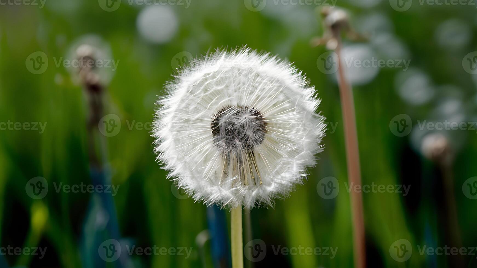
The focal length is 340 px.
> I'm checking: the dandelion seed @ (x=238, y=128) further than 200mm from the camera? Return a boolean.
false
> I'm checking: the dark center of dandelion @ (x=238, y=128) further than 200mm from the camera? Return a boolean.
false
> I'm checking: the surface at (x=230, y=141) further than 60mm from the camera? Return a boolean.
true
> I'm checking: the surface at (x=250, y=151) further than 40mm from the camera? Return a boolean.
true
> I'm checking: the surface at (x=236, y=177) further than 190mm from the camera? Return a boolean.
false
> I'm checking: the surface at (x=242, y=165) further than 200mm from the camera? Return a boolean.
false
